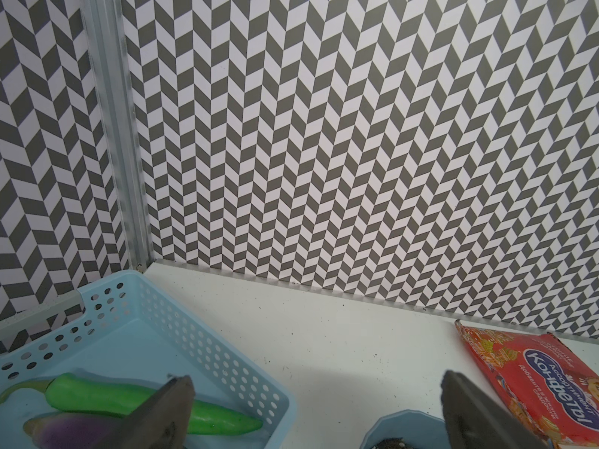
The camera sees the green pepper at pixel (120, 398) at a depth of 268 mm.
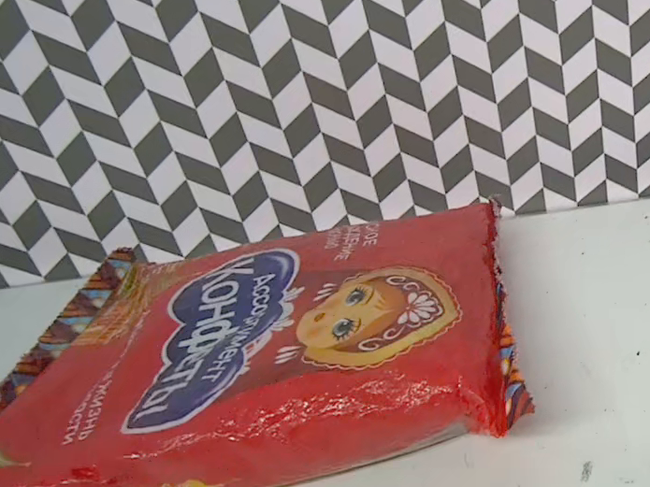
The camera sees the spot at (32, 225) at a depth of 547 mm.
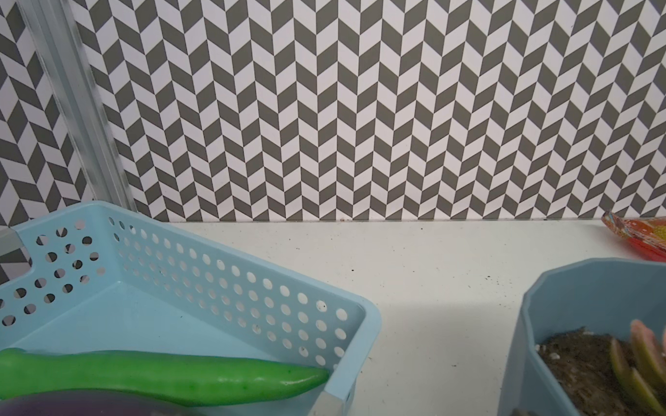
The camera sees the blue pot at pixel (585, 300) at a depth of 176 mm.
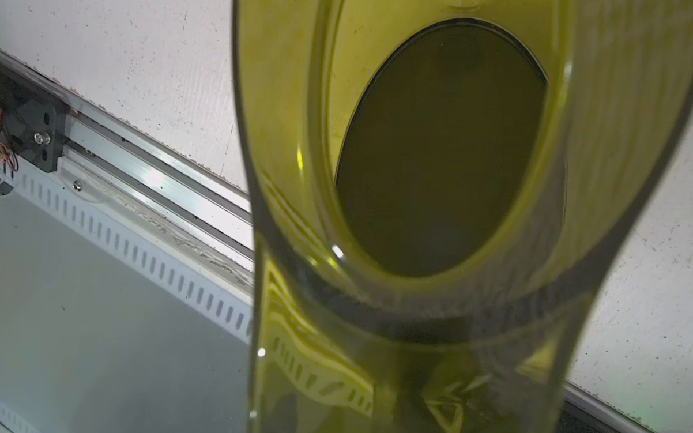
The camera sees the spot at (61, 44) at a depth of 301 mm.
